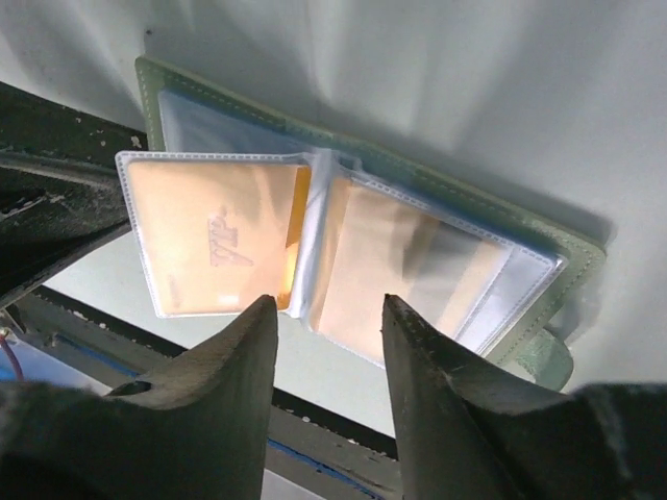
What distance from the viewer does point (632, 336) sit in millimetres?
140

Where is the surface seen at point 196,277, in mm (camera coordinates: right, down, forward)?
(-48, 10, 158)

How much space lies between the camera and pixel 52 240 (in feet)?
0.467

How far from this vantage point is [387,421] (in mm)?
244

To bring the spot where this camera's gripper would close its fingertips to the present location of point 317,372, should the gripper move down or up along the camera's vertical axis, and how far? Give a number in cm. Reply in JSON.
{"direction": "down", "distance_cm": 4.9}

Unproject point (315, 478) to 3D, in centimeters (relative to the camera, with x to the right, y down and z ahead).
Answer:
(-1.4, 17.4, 33.8)

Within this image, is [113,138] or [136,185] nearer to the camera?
[136,185]

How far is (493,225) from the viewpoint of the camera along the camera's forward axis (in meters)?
0.131

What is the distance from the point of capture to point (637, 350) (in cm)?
14.3

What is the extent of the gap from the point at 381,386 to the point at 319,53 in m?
0.161

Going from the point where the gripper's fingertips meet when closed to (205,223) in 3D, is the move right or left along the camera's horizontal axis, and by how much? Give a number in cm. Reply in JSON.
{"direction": "left", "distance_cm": 4.0}

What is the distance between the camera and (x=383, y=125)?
132 millimetres

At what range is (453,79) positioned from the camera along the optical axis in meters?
0.115

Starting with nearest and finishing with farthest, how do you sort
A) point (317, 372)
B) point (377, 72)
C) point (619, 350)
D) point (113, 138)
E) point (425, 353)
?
point (425, 353)
point (377, 72)
point (619, 350)
point (113, 138)
point (317, 372)

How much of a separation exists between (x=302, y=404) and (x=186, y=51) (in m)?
0.212

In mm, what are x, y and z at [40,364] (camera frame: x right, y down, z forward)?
(-334, 130, 502)

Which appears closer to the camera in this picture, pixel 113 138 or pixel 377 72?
pixel 377 72

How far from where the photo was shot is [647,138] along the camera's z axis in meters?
0.104

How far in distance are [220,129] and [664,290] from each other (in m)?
0.144

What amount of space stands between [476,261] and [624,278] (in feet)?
0.136

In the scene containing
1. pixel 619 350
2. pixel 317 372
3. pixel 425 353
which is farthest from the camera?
pixel 317 372

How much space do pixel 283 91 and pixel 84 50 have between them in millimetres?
86

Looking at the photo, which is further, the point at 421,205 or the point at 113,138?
the point at 113,138

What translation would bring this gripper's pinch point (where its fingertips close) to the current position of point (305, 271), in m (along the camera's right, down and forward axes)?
(-0.009, -0.010, 0.017)

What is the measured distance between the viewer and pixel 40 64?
0.183m

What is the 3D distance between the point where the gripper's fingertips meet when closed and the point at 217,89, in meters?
0.081

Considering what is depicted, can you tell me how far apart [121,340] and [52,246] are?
228 mm
